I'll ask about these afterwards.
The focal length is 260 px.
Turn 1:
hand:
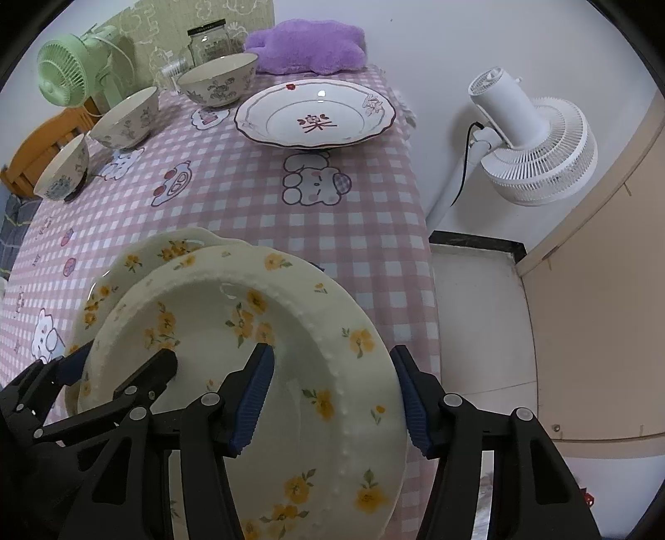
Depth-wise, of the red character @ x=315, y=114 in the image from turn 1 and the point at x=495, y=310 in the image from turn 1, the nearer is the red character @ x=315, y=114 in the image from turn 1.
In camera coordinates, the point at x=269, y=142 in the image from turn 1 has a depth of 20.1 cm.
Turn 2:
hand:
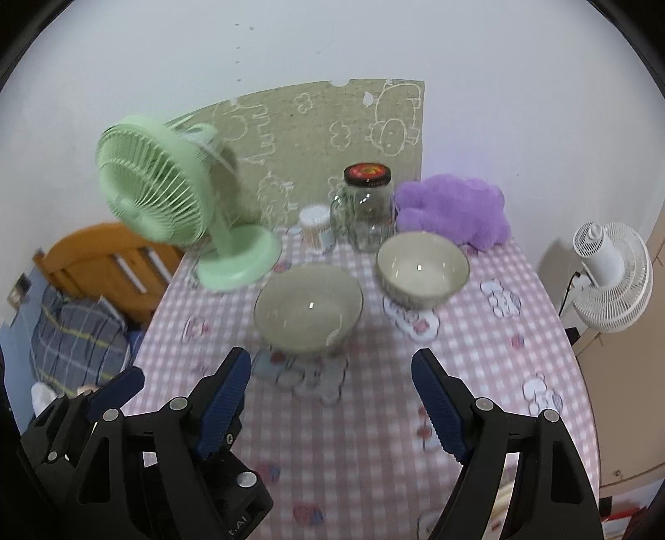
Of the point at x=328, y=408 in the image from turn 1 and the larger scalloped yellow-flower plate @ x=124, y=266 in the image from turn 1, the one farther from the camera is the larger scalloped yellow-flower plate @ x=124, y=266 in the image from turn 1.
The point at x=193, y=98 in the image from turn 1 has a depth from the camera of 24.9 cm.
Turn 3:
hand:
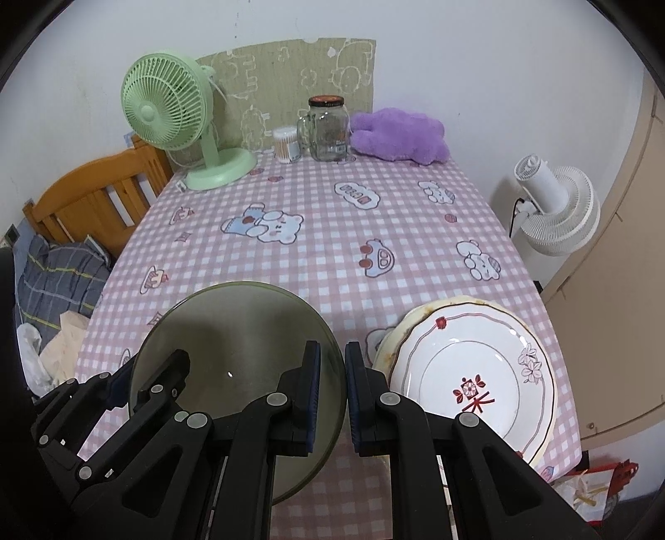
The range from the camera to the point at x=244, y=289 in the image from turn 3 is 14.5 cm.
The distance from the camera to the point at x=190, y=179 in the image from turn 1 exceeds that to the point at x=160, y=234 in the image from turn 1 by 7.3 cm.
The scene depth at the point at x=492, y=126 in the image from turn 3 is 49.4 cm.
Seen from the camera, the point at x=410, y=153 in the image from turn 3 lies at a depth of 48.9 cm.
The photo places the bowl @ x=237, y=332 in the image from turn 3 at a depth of 15.0 cm.
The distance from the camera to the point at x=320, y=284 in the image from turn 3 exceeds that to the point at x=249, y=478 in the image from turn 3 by 26.9 cm.
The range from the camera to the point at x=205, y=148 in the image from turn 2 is 30.7 cm.
